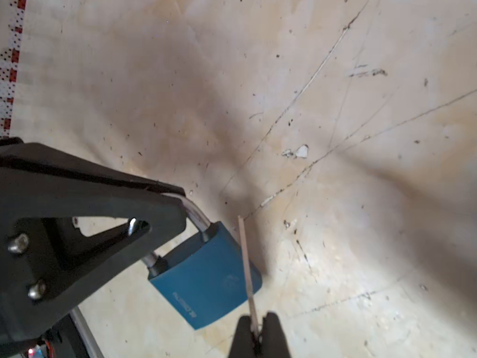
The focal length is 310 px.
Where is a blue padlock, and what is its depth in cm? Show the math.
Pixel: (206, 278)
Endpoints: (164, 297), (231, 235)
Apparent span = √((231 − 164)² + (297 − 235)²) = 91 px
True span ≈ 4.3 cm
Depth = focal length × true span / apparent span = 310 × 4.3 / 91 = 14.6 cm
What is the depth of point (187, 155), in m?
0.210
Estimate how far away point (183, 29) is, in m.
0.214
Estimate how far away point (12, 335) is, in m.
0.127
